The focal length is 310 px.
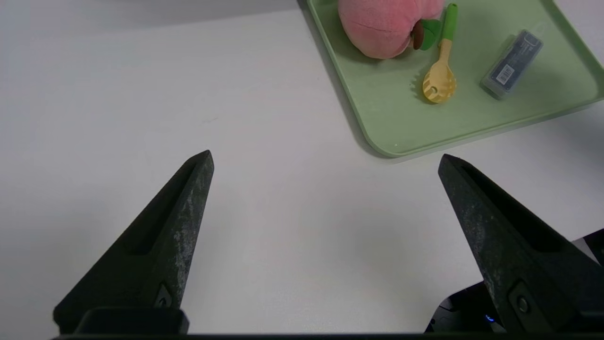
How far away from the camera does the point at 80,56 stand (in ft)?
1.019

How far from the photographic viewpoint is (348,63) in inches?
14.19

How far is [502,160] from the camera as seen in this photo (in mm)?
352

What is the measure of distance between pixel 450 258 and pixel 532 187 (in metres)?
0.143

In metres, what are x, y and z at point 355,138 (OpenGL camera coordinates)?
(0.059, 0.036, -0.330)

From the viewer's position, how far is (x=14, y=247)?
0.801 ft

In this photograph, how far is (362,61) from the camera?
364mm

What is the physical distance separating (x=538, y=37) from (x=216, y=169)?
19.19 inches

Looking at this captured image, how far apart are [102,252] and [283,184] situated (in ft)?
0.546

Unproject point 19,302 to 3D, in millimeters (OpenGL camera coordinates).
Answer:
(-218, -101, -233)

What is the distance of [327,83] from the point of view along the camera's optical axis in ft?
1.145

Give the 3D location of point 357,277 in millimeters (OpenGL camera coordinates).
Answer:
(52, -98, -281)

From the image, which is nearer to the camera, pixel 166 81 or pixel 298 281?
pixel 298 281

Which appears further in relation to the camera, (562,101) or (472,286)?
(562,101)

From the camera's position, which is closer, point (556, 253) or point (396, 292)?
point (556, 253)

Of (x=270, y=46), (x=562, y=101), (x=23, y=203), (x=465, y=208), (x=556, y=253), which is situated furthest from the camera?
(x=562, y=101)

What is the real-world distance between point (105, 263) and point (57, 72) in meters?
0.325

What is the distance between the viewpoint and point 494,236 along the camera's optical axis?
0.091 m

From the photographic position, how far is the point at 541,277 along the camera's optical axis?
0.073 m

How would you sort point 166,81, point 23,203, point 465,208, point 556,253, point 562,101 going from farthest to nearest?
point 562,101, point 166,81, point 23,203, point 465,208, point 556,253

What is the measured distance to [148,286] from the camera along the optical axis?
69 mm

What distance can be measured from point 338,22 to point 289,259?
0.957ft

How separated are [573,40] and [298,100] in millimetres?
428
